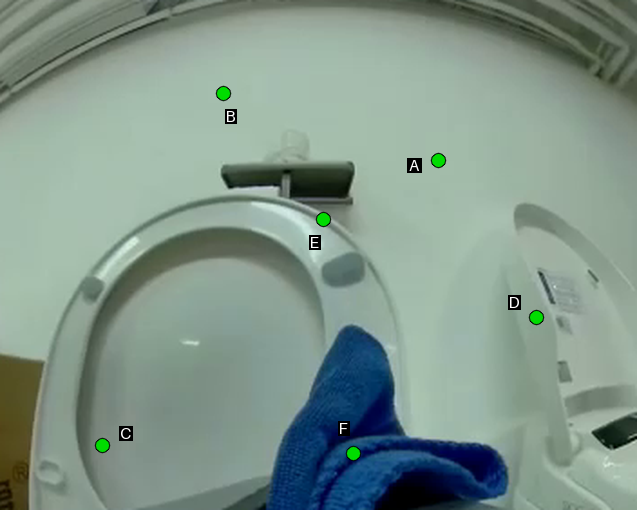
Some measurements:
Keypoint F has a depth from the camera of 67 millimeters.
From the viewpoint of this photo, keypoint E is 292 millimeters away.
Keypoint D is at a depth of 357 millimeters.
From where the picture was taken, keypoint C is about 170 millimeters away.
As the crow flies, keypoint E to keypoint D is 363 millimeters.
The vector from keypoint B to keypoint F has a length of 1157 millimeters.
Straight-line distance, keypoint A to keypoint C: 944 millimeters.
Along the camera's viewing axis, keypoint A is 788 millimeters out.
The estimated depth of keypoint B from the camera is 956 millimeters.
